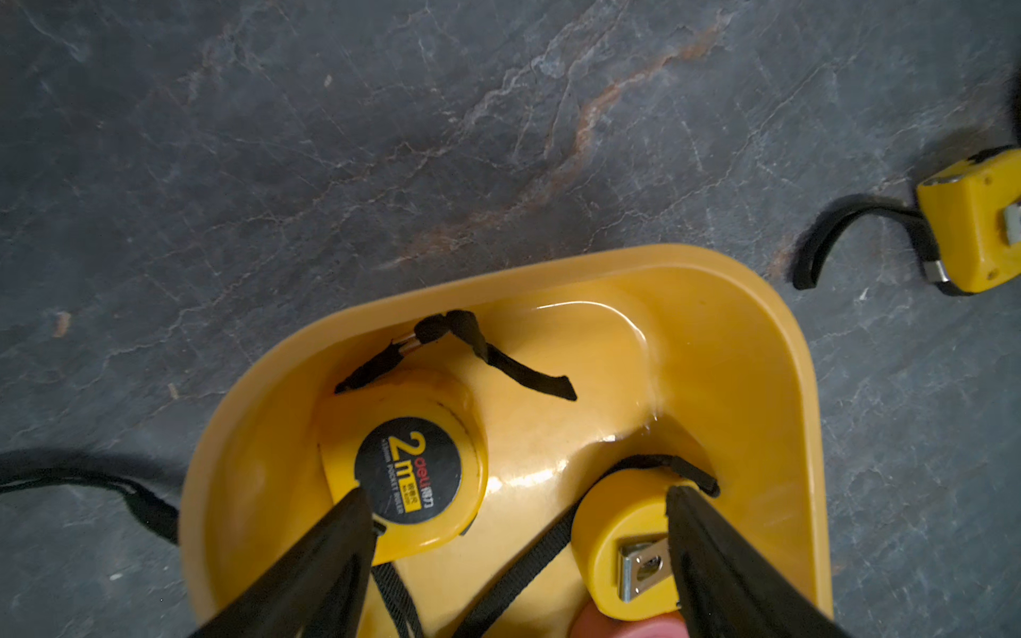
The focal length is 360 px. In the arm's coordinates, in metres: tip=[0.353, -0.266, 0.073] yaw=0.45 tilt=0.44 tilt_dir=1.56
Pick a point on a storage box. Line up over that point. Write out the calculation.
Storage box: pixel (745, 342)
Going straight down, the gripper lands at: (489, 428)
Gap right in the image ≈ 0.073 m
Gap up in the image ≈ 0.039 m
Image right, in the arm's axes = (cos(yaw), sin(yaw)) = (cos(0.45), sin(0.45)) = (0.900, 0.435)
Image up, in the arm's axes = (-sin(yaw), cos(yaw)) = (-0.435, 0.900)
Move = gap right * image right + gap up * image up = 0.073 * (0.900, 0.435) + 0.039 * (-0.435, 0.900) = (0.049, 0.067) m
Target = tip + move = (0.353, -0.266) + (0.049, 0.067) = (0.402, -0.199) m
Distance to move = sqrt(0.049^2 + 0.067^2) = 0.083 m
Lined up to begin with (within 0.02 m)? 0.083 >= 0.02, so no
